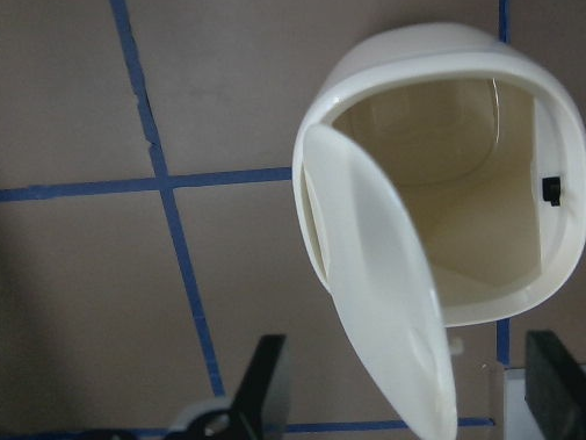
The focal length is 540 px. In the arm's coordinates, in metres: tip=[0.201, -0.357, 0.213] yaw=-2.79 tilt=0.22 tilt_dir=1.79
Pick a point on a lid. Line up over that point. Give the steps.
Lid: at (382, 289)
Going straight down, the gripper lands at: (402, 294)
Gap right in the image ≈ -0.007 m
Gap up in the image ≈ -0.005 m
Image right, in the arm's axes = (cos(yaw), sin(yaw)) = (cos(-2.79), sin(-2.79)) = (-0.939, -0.344)
Image up, in the arm's axes = (-sin(yaw), cos(yaw)) = (0.344, -0.939)
Move = gap right × image right + gap up × image up = -0.007 × (-0.939, -0.344) + (-0.005) × (0.344, -0.939) = (0.005, 0.007) m
New position = tip + move = (0.201, -0.357) + (0.005, 0.007) = (0.206, -0.350) m
Distance to move = √(0.005² + 0.007²) = 0.009 m
Already lined up (within 0.02 m)? 0.009 < 0.02, so yes
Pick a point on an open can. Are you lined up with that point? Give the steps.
Open can: at (478, 195)
Going straight down, the gripper lands at: (402, 294)
Gap right in the image ≈ 0.054 m
Gap up in the image ≈ -0.026 m (as if seen from straight overhead; perspective puts the point's pixel above the landing spot)
Image right, in the arm's axes = (cos(yaw), sin(yaw)) = (cos(-2.79), sin(-2.79)) = (-0.939, -0.344)
Image up, in the arm's axes = (-sin(yaw), cos(yaw)) = (0.344, -0.939)
Move = gap right × image right + gap up × image up = 0.054 × (-0.939, -0.344) + (-0.026) × (0.344, -0.939) = (-0.060, 0.006) m
New position = tip + move = (0.201, -0.357) + (-0.060, 0.006) = (0.141, -0.351) m
Distance to move = √((-0.060)² + 0.006²) = 0.060 m
Lined up (within 0.02 m)? 0.060 ≥ 0.02, so no
